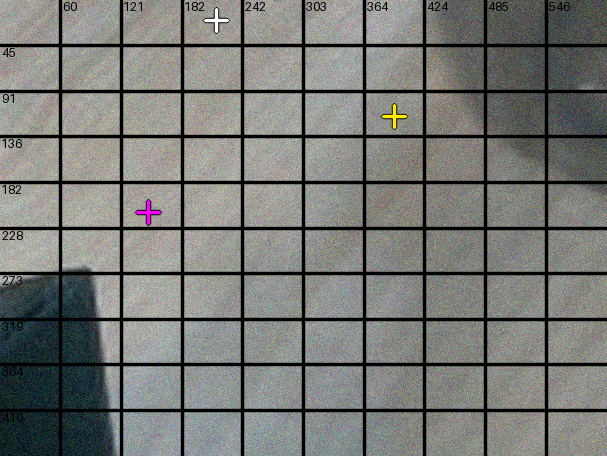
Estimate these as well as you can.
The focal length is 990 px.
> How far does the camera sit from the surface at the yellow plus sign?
179 mm
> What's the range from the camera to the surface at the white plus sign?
197 mm
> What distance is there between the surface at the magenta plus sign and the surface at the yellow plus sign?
46 mm
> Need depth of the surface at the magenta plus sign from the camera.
181 mm
